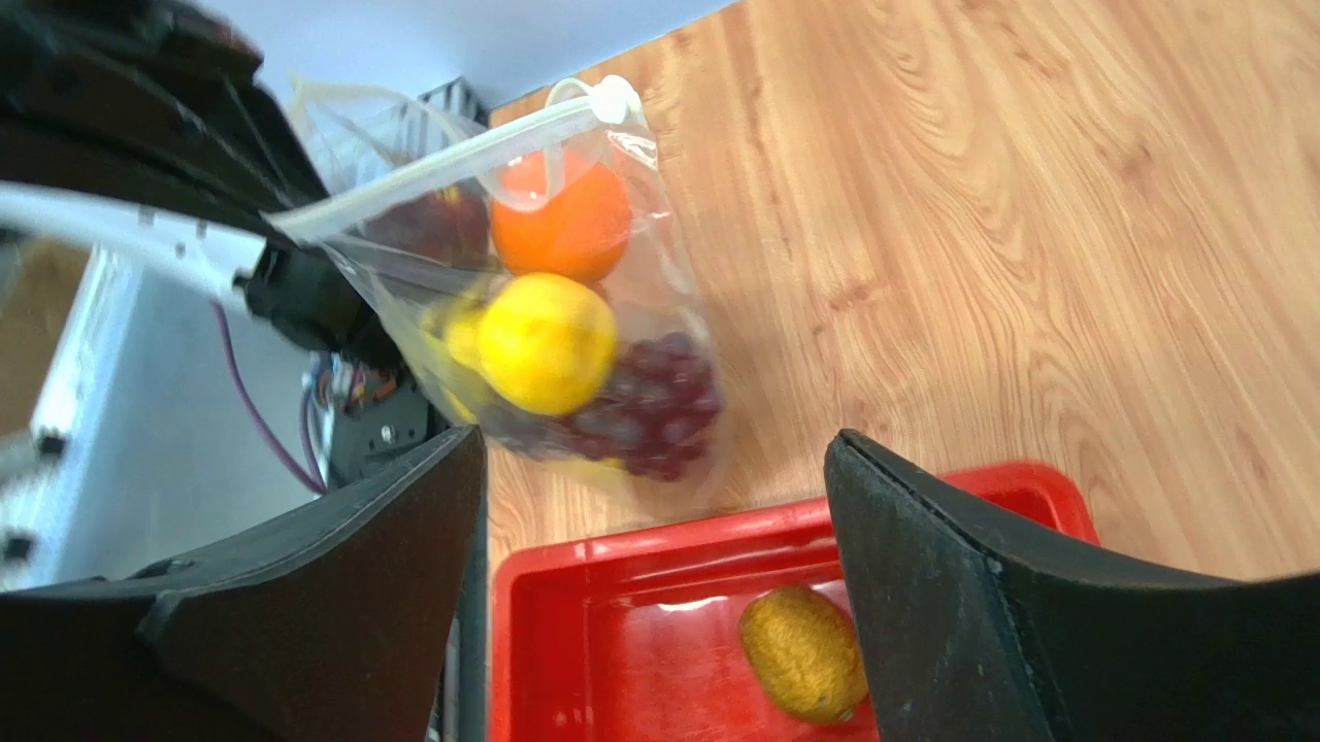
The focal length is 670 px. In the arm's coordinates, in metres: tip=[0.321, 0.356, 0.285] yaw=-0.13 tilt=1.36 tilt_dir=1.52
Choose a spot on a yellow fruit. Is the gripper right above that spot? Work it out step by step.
Yellow fruit: at (795, 630)
Spot straight below the gripper: (809, 588)
Offset right in the image ≈ -0.006 m
Offset up in the image ≈ -0.021 m
Image right, in the arm's axes = (cos(yaw), sin(yaw)) = (cos(-0.13), sin(-0.13)) = (0.992, -0.130)
Image up, in the arm's axes = (-sin(yaw), cos(yaw)) = (0.130, 0.992)
Move = offset right × image right + offset up × image up = -0.006 × (0.992, -0.130) + (-0.021) × (0.130, 0.992) = (-0.009, -0.020) m
Goal = tip + move = (0.321, 0.356) + (-0.009, -0.020) = (0.312, 0.336) m
Length of the move = √((-0.009)² + (-0.020)²) = 0.022 m
Lined up (within 0.02 m)? 0.022 ≥ 0.02, so no
